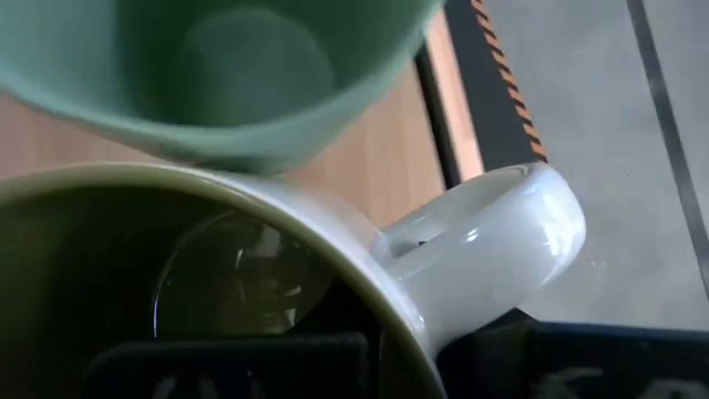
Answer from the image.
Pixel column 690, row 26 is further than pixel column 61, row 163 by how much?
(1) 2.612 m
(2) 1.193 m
2
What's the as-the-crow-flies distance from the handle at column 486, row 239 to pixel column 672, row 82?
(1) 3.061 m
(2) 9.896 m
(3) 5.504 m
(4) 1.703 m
4
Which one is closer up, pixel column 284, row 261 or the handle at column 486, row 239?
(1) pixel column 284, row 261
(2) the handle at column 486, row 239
2
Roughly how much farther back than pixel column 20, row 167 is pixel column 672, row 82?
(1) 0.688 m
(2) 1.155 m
2
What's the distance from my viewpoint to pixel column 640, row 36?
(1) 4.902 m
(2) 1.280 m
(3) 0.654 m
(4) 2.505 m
2
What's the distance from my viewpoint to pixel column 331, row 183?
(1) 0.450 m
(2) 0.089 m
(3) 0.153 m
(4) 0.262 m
3
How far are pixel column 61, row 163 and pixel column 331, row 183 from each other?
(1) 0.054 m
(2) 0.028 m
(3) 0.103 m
3
